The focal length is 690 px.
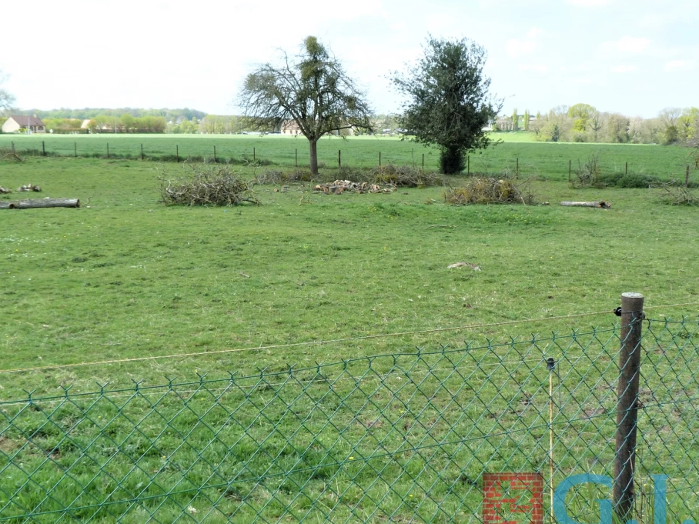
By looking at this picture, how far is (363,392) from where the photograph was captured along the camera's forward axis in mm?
6005

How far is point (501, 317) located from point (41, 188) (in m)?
25.1

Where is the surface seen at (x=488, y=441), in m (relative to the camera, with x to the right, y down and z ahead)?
(1.13, 1.45, 5.62)

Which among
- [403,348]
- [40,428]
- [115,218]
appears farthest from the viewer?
[115,218]

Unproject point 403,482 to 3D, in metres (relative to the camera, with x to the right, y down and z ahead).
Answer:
(0.38, 1.56, 4.88)

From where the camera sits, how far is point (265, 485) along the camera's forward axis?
478 cm

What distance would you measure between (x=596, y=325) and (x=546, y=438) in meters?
3.61

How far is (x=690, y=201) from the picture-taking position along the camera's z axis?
25869 mm

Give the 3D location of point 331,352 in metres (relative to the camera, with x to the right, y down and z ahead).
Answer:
(-0.21, 1.02, 7.81)

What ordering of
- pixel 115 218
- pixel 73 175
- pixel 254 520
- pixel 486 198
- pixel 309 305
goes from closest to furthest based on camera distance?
pixel 254 520 < pixel 309 305 < pixel 115 218 < pixel 486 198 < pixel 73 175

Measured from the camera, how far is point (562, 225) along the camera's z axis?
755 inches

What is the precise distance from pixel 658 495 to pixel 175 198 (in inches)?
798

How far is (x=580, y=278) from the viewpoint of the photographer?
12.0 m

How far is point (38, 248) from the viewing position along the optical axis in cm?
1432

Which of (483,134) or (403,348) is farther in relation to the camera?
(483,134)

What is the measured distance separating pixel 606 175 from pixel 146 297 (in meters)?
27.5

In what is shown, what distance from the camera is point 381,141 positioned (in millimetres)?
73308

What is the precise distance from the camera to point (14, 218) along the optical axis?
18.8 meters

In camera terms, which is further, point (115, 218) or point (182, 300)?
point (115, 218)

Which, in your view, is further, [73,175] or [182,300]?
[73,175]

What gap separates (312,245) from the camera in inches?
592

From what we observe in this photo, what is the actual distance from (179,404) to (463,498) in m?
2.75

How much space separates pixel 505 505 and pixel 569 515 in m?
0.79
